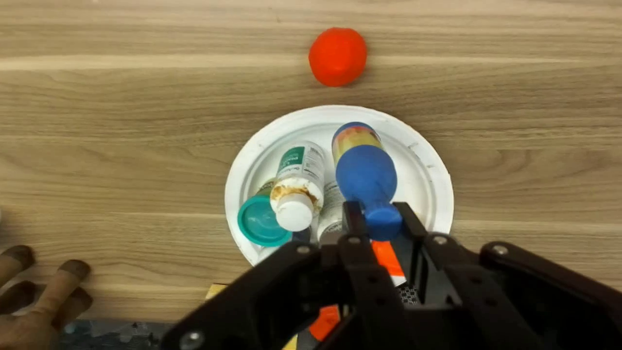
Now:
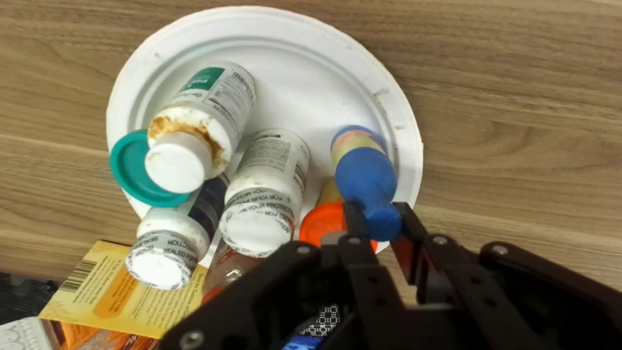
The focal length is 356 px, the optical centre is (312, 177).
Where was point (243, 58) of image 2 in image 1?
[313, 136]
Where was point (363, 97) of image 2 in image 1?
[401, 150]
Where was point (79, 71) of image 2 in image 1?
[204, 162]
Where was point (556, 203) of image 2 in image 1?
[565, 203]
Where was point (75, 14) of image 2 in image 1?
[202, 127]
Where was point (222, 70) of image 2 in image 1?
[303, 148]
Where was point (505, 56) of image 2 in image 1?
[496, 105]
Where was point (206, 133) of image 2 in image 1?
[307, 191]
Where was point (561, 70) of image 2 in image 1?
[539, 108]
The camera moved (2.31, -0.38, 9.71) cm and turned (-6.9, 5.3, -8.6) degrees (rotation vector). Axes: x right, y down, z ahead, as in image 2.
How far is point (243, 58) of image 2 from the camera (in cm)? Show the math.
In image 1: (313, 136)
Lens distortion: small
Corrected for the turn = (313, 136) rotated by (6.9, -5.3, 8.6) degrees = (289, 90)
Parallax in x = 289 - 243 = 46 px
Pixels from centre = 289 - 312 = -23 px
Depth = (focal length × move right - pixels from centre × move ahead) / parallax = (356 × 2.31 - (-23) × 9.71) / 46 = (822.36 - (-223.33)) / 46 = 1045.69 / 46 = 22.7 cm
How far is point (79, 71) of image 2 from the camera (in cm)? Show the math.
In image 1: (204, 162)
Lens distortion: small
Corrected for the turn = (204, 162) rotated by (6.9, -5.3, 8.6) degrees = (172, 98)
Parallax in x = 172 - 79 = 93 px
Pixels from centre = 172 - 312 = -140 px
Depth = (focal length × move right - pixels from centre × move ahead) / parallax = (356 × 2.31 - (-140) × 9.71) / 93 = (822.36 - (-1359.4)) / 93 = 2181.76 / 93 = 23.5 cm
